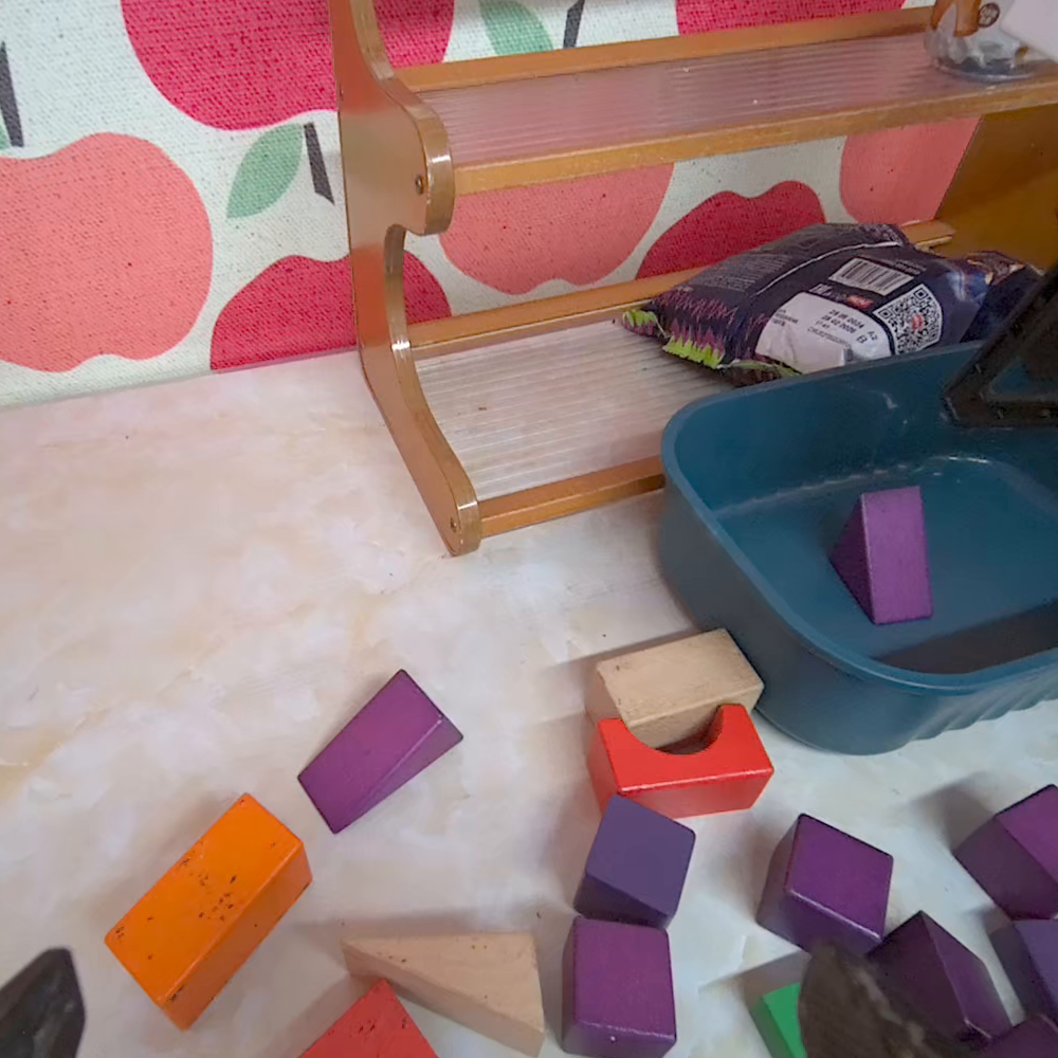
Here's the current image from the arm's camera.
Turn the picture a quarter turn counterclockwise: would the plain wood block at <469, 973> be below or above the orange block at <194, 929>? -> Above
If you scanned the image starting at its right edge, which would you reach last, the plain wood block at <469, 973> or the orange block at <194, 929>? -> The orange block
